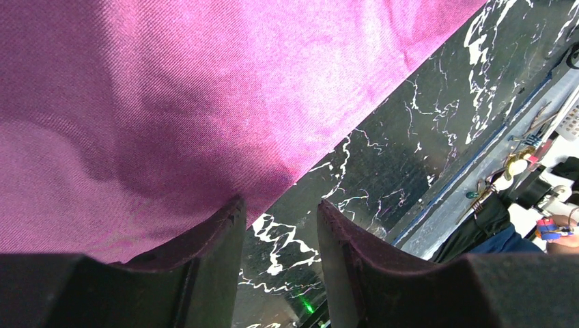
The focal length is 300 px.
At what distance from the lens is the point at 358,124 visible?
0.579ft

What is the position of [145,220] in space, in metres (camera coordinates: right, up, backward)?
(-0.057, -0.022, -0.121)

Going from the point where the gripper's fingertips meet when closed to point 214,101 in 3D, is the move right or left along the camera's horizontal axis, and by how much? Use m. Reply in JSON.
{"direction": "left", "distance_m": 0.023}

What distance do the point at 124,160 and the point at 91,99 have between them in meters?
0.024

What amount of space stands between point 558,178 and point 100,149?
101.27 inches

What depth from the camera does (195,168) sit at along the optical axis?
0.393 ft

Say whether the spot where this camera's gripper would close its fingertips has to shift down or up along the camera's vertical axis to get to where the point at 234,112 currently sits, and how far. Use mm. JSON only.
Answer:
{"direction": "up", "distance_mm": 39}

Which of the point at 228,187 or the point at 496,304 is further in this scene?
the point at 228,187

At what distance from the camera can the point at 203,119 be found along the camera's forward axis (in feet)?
0.358

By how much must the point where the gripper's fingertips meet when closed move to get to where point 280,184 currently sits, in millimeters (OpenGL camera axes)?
(1, 8, -5)

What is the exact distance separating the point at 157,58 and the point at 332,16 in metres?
0.069

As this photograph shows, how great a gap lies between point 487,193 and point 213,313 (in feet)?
2.513

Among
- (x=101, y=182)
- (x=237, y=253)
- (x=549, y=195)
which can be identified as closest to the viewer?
(x=101, y=182)

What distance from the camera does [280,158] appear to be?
0.144 metres

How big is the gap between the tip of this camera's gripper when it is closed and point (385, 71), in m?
0.086

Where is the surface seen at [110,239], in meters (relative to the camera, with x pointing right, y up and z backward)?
(-0.069, -0.029, -0.117)

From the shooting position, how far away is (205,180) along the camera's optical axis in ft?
0.415

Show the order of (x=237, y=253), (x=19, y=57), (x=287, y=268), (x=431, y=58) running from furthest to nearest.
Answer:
(x=287, y=268) → (x=431, y=58) → (x=237, y=253) → (x=19, y=57)

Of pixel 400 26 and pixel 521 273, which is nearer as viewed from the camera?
pixel 521 273

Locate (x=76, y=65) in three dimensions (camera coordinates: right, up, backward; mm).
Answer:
(-55, 27, -77)

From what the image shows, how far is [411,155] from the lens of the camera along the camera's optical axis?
0.852 ft

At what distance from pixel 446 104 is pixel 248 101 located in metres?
0.193

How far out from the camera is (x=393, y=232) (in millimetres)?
391

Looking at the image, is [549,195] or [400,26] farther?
[549,195]

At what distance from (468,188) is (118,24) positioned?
0.612 m

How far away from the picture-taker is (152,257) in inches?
2.89

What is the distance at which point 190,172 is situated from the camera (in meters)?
0.120
